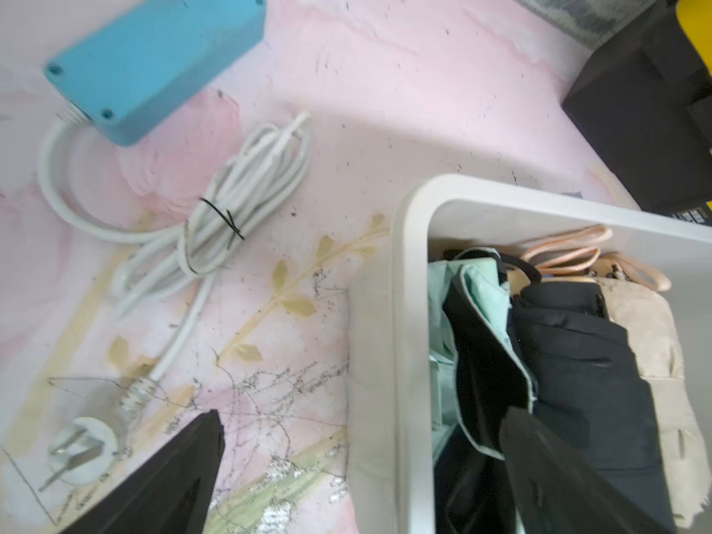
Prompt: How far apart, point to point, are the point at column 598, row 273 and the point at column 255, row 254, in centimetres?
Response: Close to 25.9 cm.

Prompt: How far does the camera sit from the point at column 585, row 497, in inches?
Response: 2.5 in.

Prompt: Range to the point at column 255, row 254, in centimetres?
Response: 24.2 cm.

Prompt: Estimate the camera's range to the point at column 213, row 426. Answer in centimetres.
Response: 9.2 cm or so.

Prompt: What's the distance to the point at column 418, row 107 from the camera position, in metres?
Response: That's 0.320 m.

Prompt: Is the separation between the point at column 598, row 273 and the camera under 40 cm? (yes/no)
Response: yes

